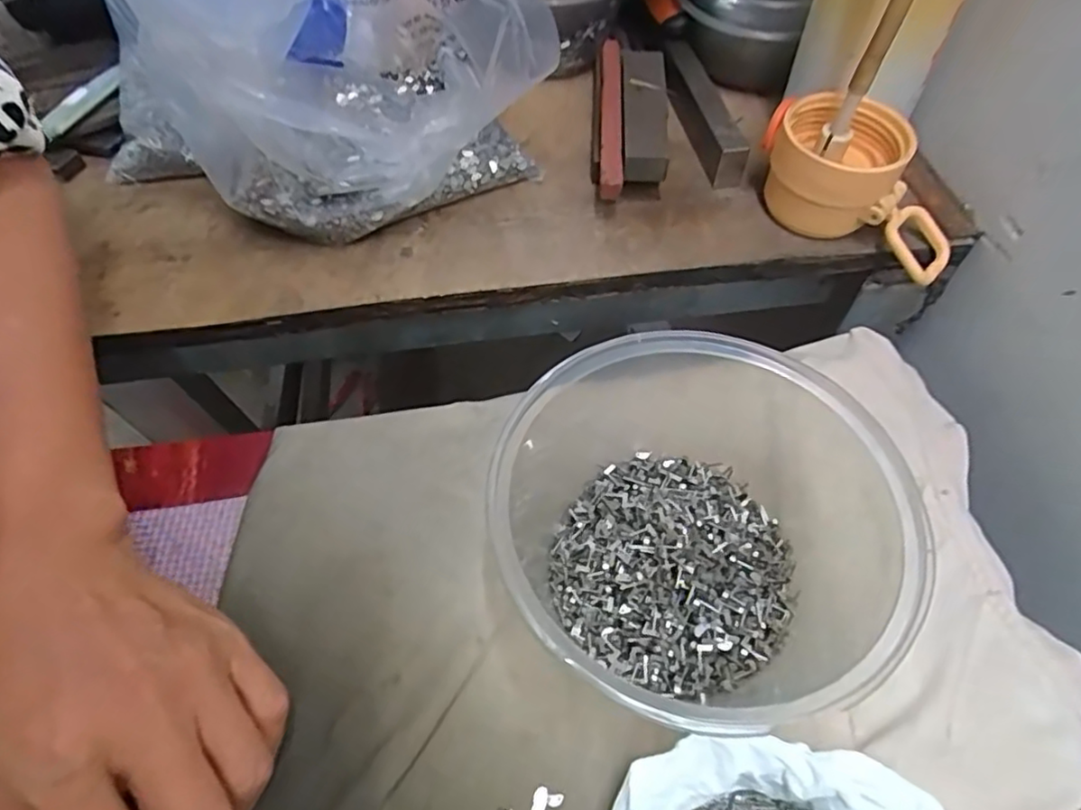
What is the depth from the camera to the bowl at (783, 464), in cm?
24.0
